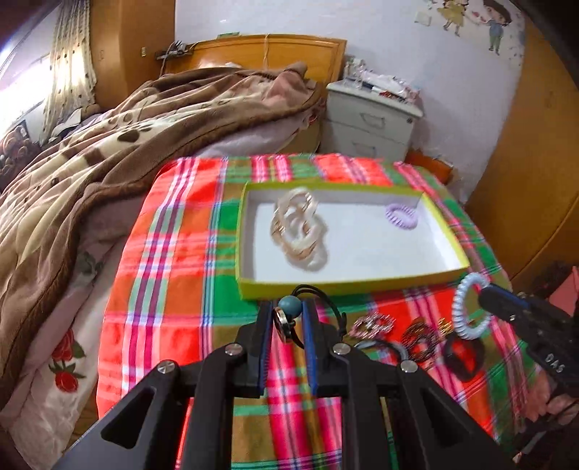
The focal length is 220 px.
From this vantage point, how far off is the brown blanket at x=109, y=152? 0.483 m
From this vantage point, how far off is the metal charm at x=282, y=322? 0.114 m
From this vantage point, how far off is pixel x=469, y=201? 1.098 m
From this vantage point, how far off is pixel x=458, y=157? 0.989 m
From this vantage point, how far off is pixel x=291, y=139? 0.723 m
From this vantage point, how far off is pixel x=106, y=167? 0.375 m
